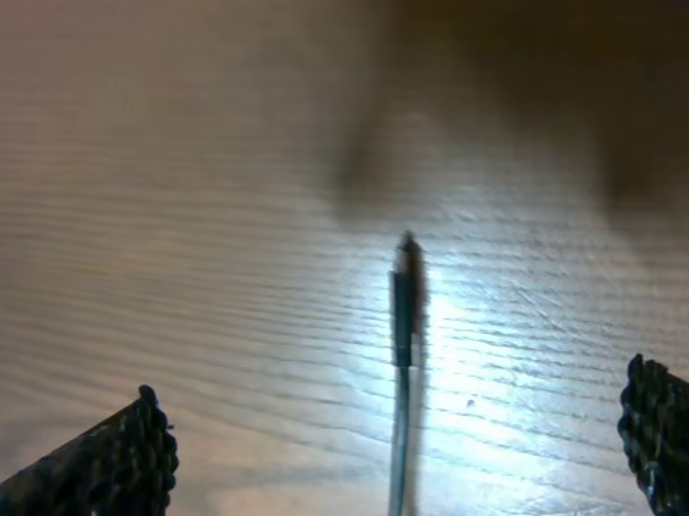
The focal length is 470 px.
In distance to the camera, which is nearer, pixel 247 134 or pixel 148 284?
pixel 247 134

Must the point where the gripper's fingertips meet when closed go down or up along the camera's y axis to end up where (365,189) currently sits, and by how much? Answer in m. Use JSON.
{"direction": "up", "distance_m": 0.055}

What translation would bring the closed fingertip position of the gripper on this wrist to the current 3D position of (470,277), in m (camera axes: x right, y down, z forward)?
(0.032, -0.028, 0.046)

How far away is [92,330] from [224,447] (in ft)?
0.24

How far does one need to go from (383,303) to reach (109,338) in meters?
0.12

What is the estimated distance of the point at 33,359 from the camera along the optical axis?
219 millimetres

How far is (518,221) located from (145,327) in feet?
0.48

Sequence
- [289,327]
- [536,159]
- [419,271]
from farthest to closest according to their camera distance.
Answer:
[289,327]
[419,271]
[536,159]

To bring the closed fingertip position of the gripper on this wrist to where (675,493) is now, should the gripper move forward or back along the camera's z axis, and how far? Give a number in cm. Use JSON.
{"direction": "back", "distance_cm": 2.6}

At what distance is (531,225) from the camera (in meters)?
0.13

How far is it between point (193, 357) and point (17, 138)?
10.5 cm

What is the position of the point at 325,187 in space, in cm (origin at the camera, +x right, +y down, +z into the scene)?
(-0.6, -2.2, 14.8)

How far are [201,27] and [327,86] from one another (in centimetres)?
4.5

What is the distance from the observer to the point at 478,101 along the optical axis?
0.12 m

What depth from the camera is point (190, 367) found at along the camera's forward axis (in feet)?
0.62

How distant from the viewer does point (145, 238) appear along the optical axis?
0.18 metres

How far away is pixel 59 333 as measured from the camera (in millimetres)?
208

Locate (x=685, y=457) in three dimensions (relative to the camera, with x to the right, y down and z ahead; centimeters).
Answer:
(5.2, 3.1, 6.7)

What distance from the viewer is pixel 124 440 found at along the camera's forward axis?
0.09m

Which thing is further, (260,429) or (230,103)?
(260,429)

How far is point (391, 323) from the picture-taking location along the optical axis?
6.08 inches

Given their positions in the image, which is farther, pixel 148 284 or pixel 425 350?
pixel 148 284

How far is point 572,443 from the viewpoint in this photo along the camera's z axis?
0.480ft

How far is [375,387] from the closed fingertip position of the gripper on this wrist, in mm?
71

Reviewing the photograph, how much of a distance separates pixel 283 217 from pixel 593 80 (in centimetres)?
9.9

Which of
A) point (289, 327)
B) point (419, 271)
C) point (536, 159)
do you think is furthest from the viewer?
point (289, 327)

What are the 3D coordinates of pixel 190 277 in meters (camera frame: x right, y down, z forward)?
(-0.056, 0.007, 0.176)
